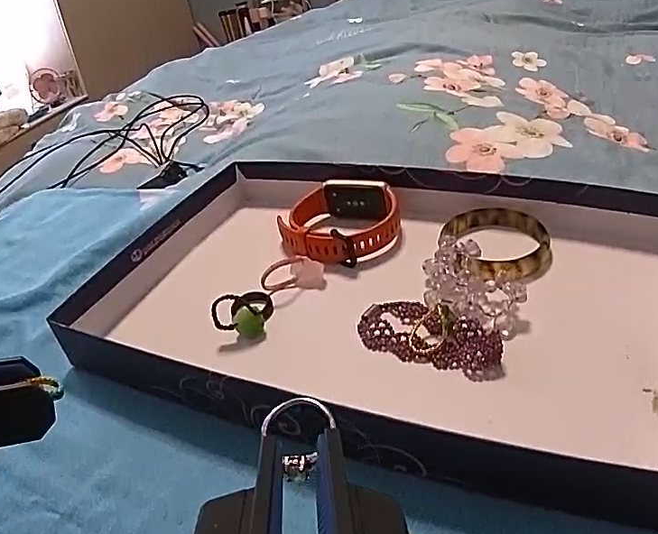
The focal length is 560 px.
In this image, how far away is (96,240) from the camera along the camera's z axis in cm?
37.6

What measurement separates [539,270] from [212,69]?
1121 millimetres

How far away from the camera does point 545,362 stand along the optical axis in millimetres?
223

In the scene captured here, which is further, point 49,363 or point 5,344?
point 5,344

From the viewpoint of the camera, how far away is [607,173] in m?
0.487

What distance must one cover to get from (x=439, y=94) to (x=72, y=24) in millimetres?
2194

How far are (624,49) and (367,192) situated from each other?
0.963m

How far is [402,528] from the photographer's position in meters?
0.087

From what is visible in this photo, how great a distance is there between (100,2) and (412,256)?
259.1 centimetres

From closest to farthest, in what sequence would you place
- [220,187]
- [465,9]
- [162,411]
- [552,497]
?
[552,497] < [162,411] < [220,187] < [465,9]

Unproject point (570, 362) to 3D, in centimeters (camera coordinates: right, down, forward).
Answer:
(10.4, 3.9, 22.0)

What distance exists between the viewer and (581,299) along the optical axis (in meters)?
0.252

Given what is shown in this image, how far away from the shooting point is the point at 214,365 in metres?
0.256

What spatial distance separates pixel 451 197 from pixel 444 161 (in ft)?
0.713

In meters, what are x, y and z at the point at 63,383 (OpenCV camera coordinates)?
(-0.140, 0.060, 0.264)

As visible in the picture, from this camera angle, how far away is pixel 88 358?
256 mm

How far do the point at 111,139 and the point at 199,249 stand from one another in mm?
699

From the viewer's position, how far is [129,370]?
24.2 cm

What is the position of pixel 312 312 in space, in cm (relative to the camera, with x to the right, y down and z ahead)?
(-0.8, 2.3, 27.8)

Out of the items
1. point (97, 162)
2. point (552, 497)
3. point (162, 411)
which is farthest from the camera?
point (97, 162)

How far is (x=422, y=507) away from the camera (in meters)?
0.178

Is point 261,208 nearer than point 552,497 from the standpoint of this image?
No

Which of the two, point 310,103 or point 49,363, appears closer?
point 49,363
